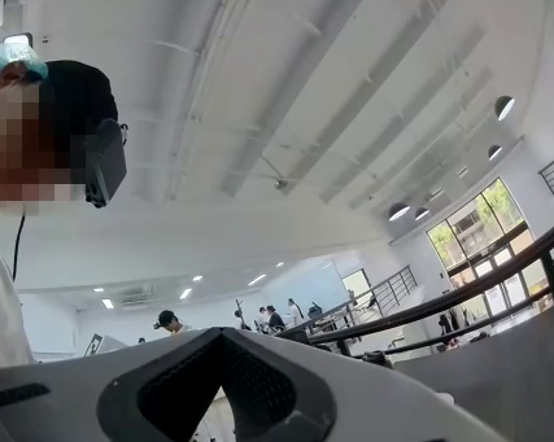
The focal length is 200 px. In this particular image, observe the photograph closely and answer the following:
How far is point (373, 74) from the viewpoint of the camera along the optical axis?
222.3 cm

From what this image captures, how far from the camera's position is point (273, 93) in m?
1.94

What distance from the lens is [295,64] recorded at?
1.75 metres

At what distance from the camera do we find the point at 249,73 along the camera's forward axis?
1631 millimetres
